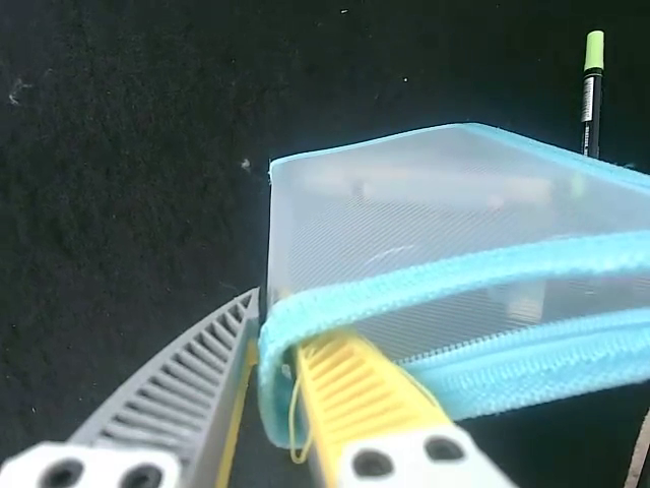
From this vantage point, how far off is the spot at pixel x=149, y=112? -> Roughly 21.8cm from the viewpoint.
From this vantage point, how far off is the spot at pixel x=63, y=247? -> Roughly 23.3cm from the viewpoint.
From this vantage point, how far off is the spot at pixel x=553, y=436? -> Roughly 27.2cm from the viewpoint.
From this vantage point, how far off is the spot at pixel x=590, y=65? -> Roughly 22.5cm from the viewpoint.
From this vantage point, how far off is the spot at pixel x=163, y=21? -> Roughly 20.9cm from the viewpoint.
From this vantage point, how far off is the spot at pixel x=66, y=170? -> Roughly 22.2cm from the viewpoint.
